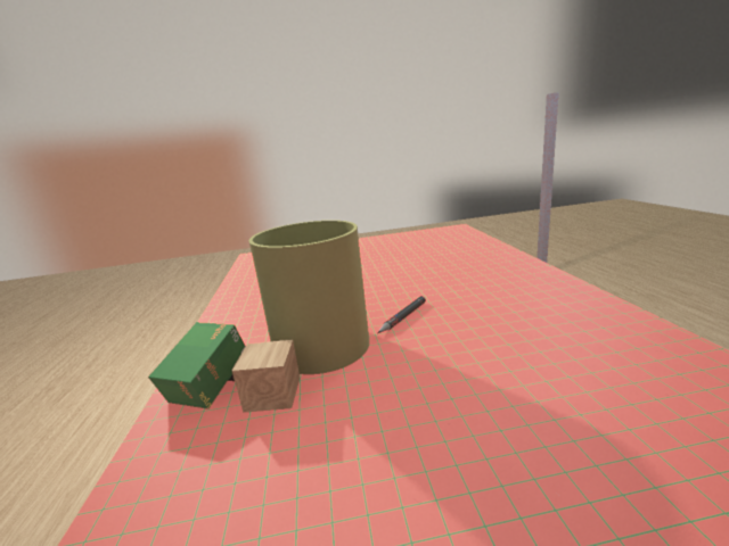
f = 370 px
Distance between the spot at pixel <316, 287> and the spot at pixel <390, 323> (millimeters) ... 139 mm
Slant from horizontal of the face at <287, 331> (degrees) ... 90 degrees
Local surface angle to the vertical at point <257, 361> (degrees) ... 90 degrees
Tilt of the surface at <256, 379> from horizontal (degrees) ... 90 degrees
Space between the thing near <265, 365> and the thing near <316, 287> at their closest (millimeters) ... 7 mm
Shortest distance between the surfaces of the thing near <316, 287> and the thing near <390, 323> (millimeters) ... 10 mm
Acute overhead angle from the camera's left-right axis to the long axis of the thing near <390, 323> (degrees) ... 52 degrees
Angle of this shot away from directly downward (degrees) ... 71 degrees
